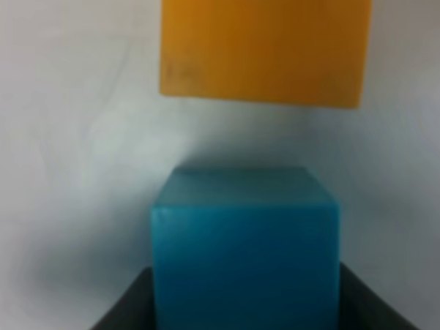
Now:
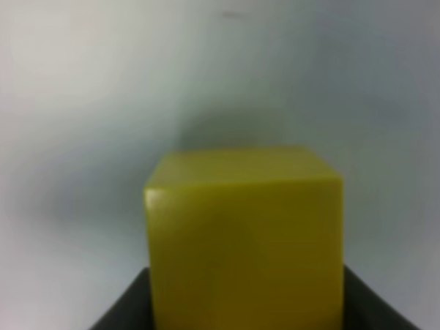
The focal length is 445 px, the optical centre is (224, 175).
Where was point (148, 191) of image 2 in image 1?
moved
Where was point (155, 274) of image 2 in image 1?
moved
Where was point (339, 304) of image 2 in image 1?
moved
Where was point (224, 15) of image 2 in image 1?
out of view
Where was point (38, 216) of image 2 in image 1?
out of view
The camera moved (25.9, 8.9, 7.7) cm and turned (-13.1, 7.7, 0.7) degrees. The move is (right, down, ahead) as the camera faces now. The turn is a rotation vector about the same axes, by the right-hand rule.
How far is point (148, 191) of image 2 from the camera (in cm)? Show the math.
Match in image 1: it moved, so can't triangulate
Depth ~ 9.2 cm
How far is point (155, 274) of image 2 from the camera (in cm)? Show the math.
Match in image 1: it moved, so can't triangulate
Depth ~ 9.8 cm
